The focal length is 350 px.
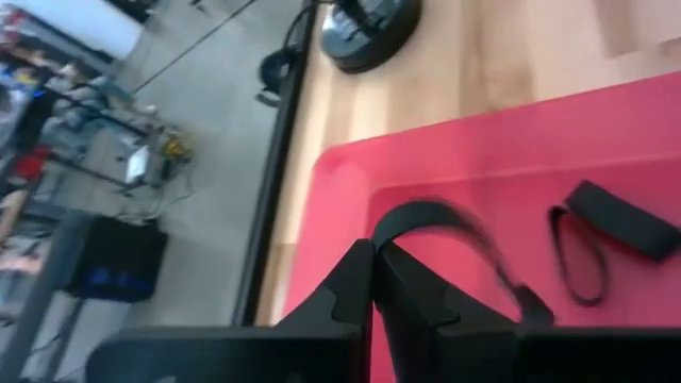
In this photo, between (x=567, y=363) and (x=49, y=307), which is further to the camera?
(x=49, y=307)

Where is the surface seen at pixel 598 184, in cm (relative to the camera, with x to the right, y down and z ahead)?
(15.5, -0.6, 20.8)

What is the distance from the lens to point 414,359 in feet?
0.23

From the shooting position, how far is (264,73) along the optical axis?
0.49 metres

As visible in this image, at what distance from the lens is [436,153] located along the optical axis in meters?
0.25

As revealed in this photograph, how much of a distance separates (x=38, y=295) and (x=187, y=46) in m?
2.62

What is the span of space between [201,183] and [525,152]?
8.105 ft

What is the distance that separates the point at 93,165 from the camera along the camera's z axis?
3494 mm

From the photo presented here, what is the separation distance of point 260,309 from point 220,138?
232.7 cm

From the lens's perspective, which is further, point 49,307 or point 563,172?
point 49,307

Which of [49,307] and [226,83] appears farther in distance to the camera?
[226,83]

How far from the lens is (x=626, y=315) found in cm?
18.0

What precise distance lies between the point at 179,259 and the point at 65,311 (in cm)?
100.6

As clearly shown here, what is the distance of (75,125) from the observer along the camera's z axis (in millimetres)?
2847

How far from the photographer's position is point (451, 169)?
26.3 centimetres

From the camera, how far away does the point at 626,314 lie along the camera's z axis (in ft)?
0.59

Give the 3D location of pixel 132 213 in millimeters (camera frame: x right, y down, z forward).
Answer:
(-1768, 156, 2866)
